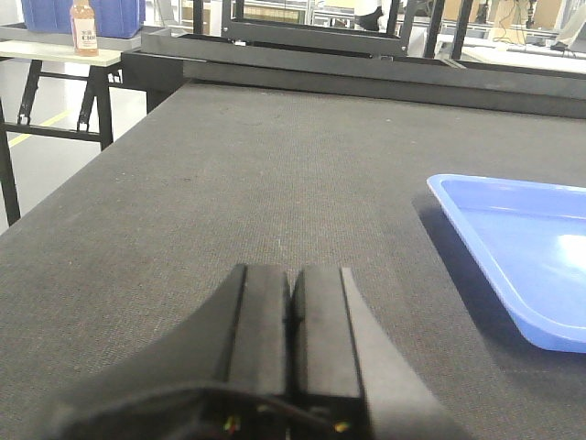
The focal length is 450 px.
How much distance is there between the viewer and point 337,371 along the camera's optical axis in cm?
7.6

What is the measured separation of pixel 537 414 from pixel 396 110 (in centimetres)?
71.5

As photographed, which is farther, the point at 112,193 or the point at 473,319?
the point at 112,193

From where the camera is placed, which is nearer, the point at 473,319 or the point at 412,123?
the point at 473,319

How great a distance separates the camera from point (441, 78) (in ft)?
3.082

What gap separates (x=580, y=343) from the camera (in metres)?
0.276

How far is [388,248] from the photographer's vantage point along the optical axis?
41.3cm

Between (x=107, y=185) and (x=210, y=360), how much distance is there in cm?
45.0

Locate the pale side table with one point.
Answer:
[55,55]

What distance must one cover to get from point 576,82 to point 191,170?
0.840m

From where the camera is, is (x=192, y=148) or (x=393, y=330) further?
(x=192, y=148)

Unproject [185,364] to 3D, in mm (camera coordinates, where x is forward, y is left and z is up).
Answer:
(71, 15, -26)

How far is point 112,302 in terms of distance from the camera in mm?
309

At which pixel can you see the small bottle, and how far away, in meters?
[85,25], 1.137 meters

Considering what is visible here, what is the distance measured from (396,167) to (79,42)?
92.2 centimetres

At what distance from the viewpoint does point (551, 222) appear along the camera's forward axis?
483mm

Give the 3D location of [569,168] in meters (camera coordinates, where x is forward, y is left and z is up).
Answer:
(0.655, -0.412, 0.044)

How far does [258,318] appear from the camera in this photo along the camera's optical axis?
3.46 inches

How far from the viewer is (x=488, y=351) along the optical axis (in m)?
0.298
